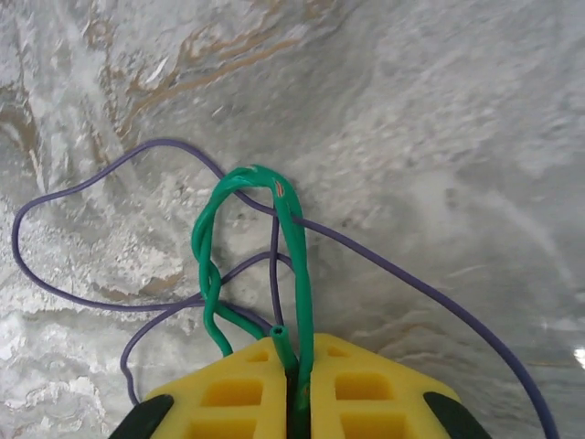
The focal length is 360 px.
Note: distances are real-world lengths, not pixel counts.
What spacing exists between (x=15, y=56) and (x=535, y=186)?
0.18 meters

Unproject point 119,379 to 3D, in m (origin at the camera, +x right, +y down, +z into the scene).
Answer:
(-0.062, 0.056, 0.125)

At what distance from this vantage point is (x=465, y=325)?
0.280 ft

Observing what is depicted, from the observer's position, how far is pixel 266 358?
0.261ft

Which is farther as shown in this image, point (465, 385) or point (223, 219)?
point (223, 219)

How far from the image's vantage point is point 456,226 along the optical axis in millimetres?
85

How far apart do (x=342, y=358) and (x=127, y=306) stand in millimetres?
81

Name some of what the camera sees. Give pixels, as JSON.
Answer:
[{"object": "green cable", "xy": [298, 265]}]

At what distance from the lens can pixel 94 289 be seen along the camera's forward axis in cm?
12.6

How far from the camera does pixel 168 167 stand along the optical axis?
0.368 feet

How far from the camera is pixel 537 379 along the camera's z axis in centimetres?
8.1

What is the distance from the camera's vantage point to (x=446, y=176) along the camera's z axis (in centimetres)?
8.5

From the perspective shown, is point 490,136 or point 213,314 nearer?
point 490,136

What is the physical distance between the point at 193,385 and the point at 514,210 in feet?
0.26

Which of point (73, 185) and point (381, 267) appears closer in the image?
point (381, 267)

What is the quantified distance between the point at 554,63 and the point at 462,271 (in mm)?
49

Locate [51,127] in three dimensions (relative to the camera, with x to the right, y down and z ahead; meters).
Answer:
(-0.088, -0.034, 0.129)

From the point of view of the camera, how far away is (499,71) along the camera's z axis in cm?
8.0
